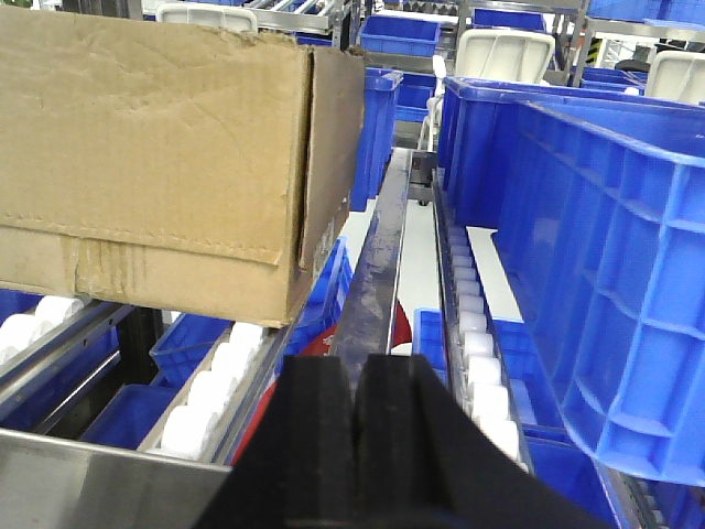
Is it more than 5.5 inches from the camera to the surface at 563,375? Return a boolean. True
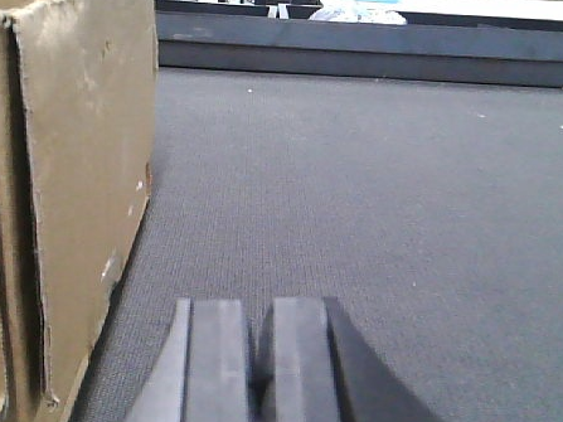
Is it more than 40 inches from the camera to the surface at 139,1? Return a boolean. False
